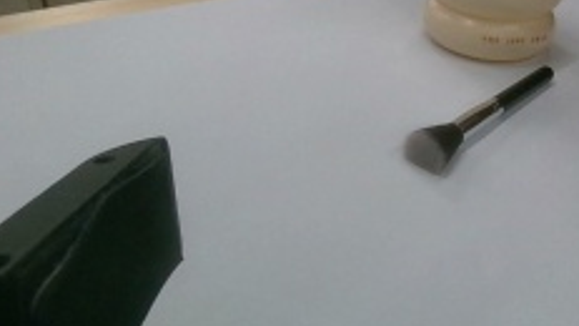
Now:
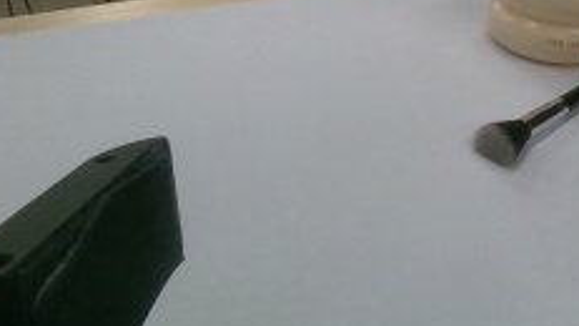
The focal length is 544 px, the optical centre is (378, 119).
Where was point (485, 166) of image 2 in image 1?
[416, 173]
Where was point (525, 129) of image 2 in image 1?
[456, 133]
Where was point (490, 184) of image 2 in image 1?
[420, 194]
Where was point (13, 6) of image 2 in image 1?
out of view
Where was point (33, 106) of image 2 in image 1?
out of view
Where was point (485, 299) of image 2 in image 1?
[408, 323]
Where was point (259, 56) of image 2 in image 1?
[181, 65]
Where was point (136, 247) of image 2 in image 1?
on the gripper
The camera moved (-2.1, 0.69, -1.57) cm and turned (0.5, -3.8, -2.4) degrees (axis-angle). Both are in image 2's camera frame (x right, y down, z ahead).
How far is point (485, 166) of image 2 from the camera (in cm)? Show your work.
In image 1: (416, 173)
Lens distortion: small
With the camera's turn undone = (416, 173) rotated by (-0.5, 3.8, 2.4) degrees = (450, 180)
Disparity in x = 450 - 485 = -35 px
Pixels from centre = 450 - 378 = 72 px
Depth = (focal length * move right - pixels from centre * move ahead) / disparity = (544 * (-2.1) - 72 * (-1.57)) / (-35) = (-1142.4 - (-113.04)) / (-35) = -1029.36 / (-35) = 29.4 cm
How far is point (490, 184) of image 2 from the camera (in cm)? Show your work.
In image 1: (420, 194)
Lens distortion: small
With the camera's turn undone = (420, 194) rotated by (-0.5, 3.8, 2.4) degrees = (453, 202)
Disparity in x = 453 - 490 = -37 px
Pixels from centre = 453 - 378 = 75 px
Depth = (focal length * move right - pixels from centre * move ahead) / disparity = (544 * (-2.1) - 75 * (-1.57)) / (-37) = (-1142.4 - (-117.75)) / (-37) = -1024.65 / (-37) = 27.7 cm
